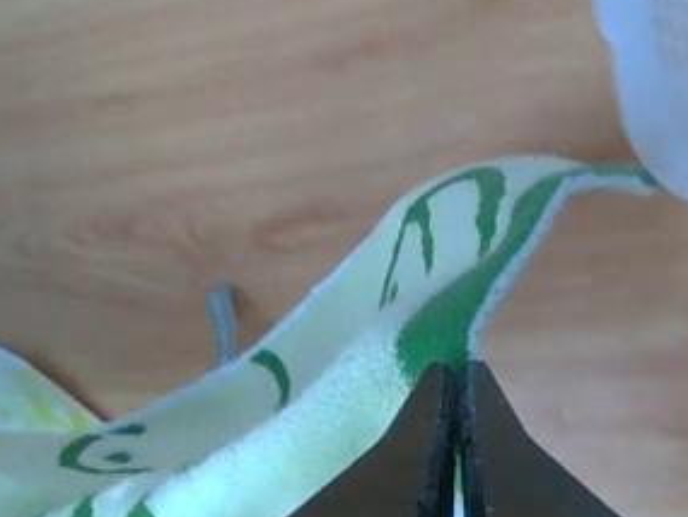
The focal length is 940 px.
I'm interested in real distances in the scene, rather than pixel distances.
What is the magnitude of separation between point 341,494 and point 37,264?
485 millimetres

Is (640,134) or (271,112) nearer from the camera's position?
(640,134)

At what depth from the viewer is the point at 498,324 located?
0.433 meters

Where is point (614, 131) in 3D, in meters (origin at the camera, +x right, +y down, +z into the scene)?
(0.119, -0.056, 0.401)

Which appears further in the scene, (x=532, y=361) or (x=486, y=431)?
(x=532, y=361)

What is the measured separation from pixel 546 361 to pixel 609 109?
0.385 feet

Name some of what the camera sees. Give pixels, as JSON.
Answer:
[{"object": "towel", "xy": [259, 423]}]

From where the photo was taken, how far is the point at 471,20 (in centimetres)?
42.5

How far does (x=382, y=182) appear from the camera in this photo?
451 millimetres

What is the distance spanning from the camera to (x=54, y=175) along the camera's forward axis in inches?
21.06

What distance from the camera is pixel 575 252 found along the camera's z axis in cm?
41.4

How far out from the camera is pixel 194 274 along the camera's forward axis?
0.502 m

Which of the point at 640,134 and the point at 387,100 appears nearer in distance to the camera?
the point at 640,134

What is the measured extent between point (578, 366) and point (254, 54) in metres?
0.220

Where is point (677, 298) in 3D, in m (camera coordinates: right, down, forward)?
(0.146, 0.018, 0.396)

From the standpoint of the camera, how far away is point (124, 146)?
0.514m

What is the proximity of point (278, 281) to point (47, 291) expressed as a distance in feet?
0.481

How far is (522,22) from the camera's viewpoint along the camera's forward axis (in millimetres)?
415
